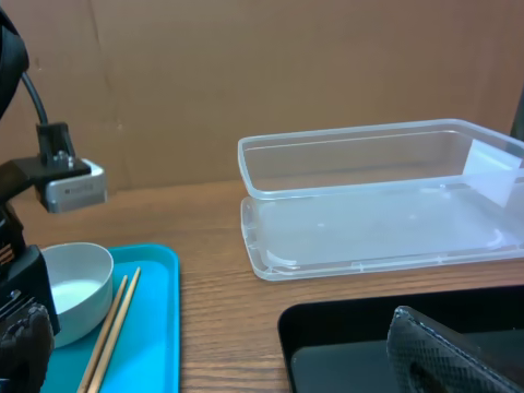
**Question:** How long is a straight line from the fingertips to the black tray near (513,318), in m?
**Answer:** I'd put it at 0.328 metres.

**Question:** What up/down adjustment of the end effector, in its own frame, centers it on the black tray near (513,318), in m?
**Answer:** Go 0.146 metres down.

